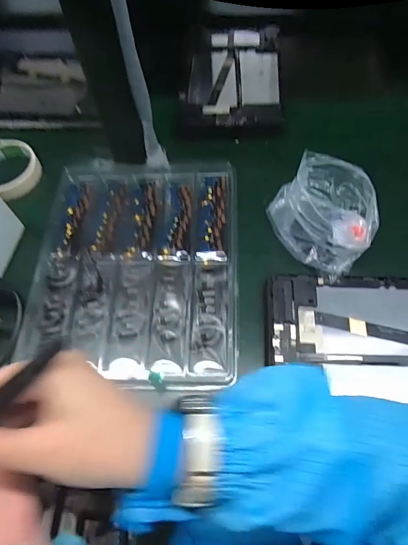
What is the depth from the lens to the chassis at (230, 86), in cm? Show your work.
Edge pixels: (231, 29), (231, 131)
Actual size parallel to the image plane: about 15.6 cm
Size in pixels = 131 - 29 = 102 px
Focal length: about 380 px
Distance = focal length * actual size / size in pixels = 380 * 15.6 / 102 = 58.1 cm
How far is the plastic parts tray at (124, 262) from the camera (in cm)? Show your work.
Edge pixels: (133, 166), (134, 388)
Actual size parallel to the image plane: about 25.3 cm
Size in pixels = sqrt((134 - 133)^2 + (388 - 166)^2) = 222 px
Distance = focal length * actual size / size in pixels = 380 * 25.3 / 222 = 43.3 cm
